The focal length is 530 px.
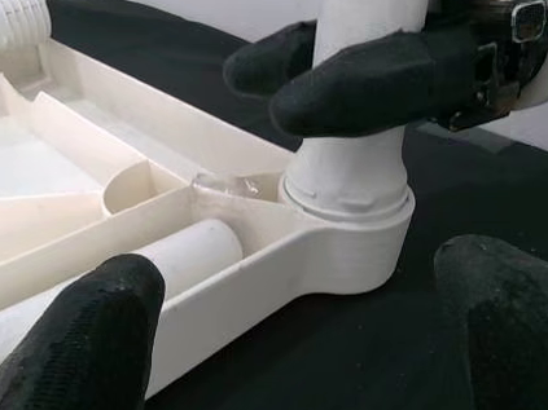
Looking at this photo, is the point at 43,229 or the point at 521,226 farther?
the point at 521,226

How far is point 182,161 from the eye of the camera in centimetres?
32.9

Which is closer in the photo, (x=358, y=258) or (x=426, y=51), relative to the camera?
(x=426, y=51)

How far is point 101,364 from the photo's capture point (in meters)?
0.070

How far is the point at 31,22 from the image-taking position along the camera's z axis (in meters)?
0.371

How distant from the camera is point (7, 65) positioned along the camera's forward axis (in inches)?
15.28

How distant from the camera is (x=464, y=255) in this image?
9.2 cm

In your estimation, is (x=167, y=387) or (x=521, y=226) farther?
(x=521, y=226)

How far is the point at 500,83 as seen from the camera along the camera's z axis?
176mm

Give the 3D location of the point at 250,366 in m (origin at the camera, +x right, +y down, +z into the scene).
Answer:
(-0.010, 0.066, 0.215)

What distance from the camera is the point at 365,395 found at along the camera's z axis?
0.681ft

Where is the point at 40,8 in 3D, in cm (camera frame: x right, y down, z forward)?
(-16.7, -14.1, 37.6)

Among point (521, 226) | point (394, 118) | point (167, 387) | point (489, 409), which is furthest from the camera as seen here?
point (521, 226)

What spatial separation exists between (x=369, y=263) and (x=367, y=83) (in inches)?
4.11

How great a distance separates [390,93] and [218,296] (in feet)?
0.301

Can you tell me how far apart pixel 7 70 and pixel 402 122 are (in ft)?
1.105

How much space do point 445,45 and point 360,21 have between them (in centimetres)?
2.9

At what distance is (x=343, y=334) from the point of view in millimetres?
232

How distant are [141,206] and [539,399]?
0.616 feet

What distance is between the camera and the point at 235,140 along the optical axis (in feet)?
0.952

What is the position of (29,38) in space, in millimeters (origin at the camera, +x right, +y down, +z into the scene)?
(-174, -119, 374)

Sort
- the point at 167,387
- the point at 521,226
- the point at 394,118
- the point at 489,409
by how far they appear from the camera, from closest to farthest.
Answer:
the point at 489,409 < the point at 394,118 < the point at 167,387 < the point at 521,226

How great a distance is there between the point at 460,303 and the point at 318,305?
15.9 cm
